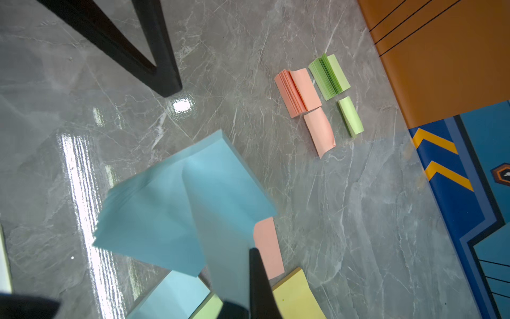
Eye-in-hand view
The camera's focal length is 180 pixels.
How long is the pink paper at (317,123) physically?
Around 76 millimetres
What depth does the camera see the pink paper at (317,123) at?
Around 344 millimetres
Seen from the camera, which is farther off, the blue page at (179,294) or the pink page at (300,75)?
The pink page
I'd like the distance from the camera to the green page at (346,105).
Around 368 millimetres
